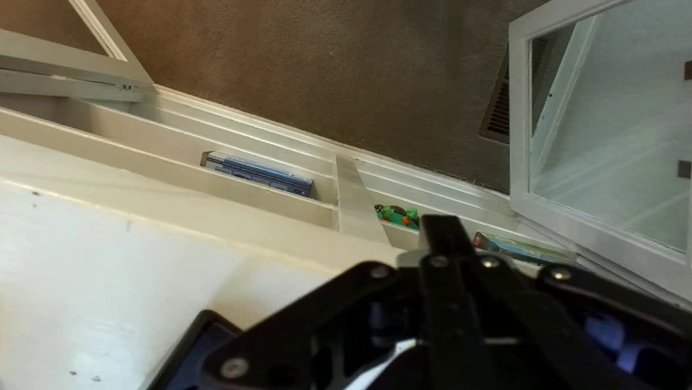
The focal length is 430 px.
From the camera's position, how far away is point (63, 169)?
0.193 m

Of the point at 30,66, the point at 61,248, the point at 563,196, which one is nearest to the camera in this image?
the point at 61,248

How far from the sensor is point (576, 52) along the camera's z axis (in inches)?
43.38

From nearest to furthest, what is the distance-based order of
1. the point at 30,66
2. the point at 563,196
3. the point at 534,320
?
the point at 534,320, the point at 30,66, the point at 563,196

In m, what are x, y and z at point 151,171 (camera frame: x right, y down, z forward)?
(-0.244, -0.030, 0.547)

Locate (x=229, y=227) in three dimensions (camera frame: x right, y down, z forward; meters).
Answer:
(-0.050, 0.014, 0.186)

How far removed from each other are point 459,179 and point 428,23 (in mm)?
446

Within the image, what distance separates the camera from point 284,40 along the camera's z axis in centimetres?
116.9

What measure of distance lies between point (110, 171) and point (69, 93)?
71.8cm

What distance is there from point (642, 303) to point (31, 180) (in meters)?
0.207

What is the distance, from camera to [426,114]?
121.7 centimetres

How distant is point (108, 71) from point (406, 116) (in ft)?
2.397

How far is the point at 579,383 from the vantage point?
0.072 meters

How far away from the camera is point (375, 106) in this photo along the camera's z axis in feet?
3.967

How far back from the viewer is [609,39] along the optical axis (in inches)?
38.81

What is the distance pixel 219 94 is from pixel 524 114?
0.816 m

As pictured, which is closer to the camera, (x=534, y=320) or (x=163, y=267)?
(x=534, y=320)

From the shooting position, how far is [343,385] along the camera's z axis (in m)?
0.109

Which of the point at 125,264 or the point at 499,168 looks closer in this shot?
the point at 125,264

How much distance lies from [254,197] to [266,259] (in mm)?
395

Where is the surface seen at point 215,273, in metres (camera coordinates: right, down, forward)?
(-0.052, 0.031, 0.172)

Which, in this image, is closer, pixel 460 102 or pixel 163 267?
pixel 163 267

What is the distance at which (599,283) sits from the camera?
0.113 meters
